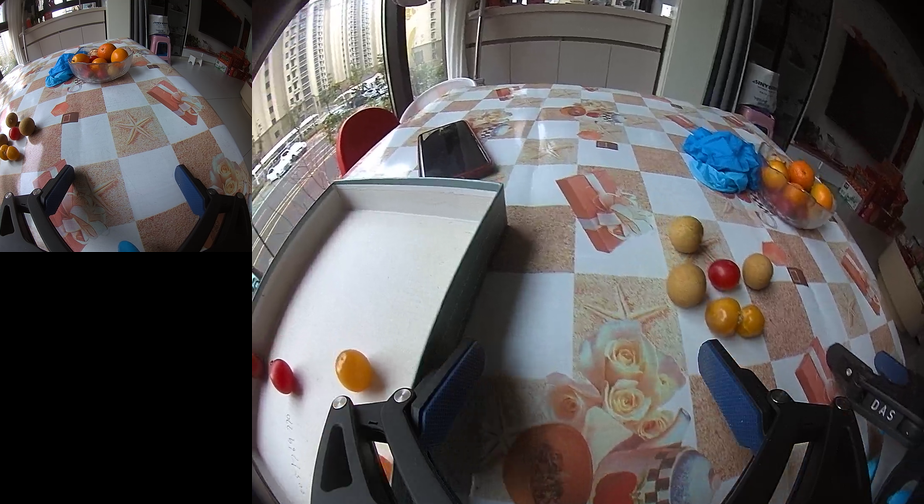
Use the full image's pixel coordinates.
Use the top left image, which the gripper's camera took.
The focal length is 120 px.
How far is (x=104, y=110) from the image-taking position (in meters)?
0.161

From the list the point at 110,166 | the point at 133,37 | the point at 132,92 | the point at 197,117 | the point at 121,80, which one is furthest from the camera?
the point at 133,37

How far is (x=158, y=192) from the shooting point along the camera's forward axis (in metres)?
0.097

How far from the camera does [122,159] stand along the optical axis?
0.118m

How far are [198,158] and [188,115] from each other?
6.5 centimetres

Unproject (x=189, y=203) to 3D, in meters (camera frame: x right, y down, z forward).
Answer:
(0.050, 0.058, 0.067)

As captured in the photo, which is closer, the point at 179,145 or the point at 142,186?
the point at 142,186

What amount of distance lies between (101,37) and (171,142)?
62.39 inches

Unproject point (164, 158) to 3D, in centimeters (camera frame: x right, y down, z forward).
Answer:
(4.1, 3.4, 11.8)

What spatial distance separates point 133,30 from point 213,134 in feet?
4.960

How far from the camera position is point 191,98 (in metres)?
0.174

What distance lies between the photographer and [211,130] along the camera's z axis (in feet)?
0.443

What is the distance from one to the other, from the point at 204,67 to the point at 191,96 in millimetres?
2410

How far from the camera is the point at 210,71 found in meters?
1.688

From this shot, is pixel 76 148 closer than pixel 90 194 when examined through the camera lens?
No

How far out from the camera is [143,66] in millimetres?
245

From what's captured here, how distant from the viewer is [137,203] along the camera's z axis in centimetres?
9.1

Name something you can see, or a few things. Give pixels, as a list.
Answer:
- clear glass bowl (80,73)
